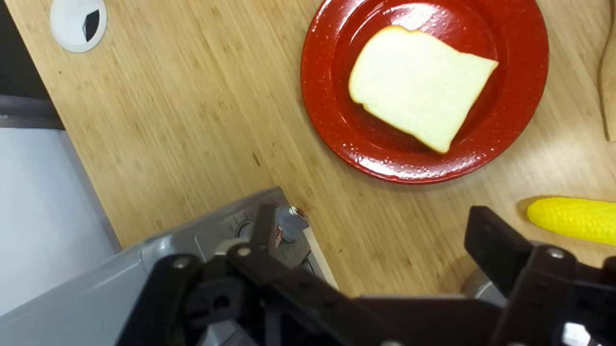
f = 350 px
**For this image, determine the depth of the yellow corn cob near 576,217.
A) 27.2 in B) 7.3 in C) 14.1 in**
C

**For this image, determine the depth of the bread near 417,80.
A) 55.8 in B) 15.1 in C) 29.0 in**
B

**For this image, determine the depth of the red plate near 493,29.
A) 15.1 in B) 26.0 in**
A

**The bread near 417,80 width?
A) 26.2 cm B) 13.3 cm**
B

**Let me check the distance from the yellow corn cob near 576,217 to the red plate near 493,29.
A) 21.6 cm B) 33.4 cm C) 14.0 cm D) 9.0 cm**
A

